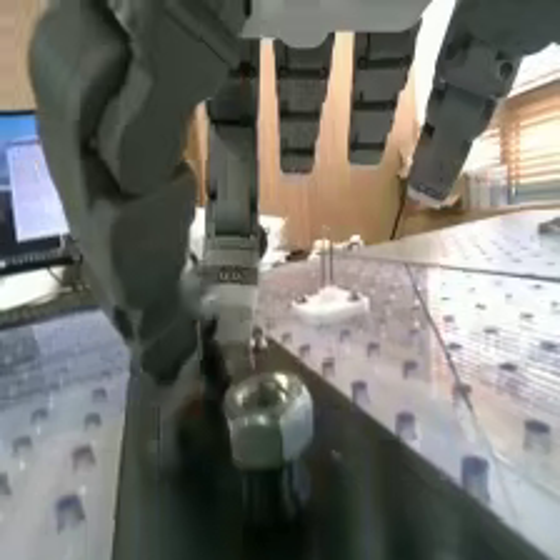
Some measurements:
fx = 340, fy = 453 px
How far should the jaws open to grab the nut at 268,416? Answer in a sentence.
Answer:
The true width of the nut at 268,416 is 0.018 m.
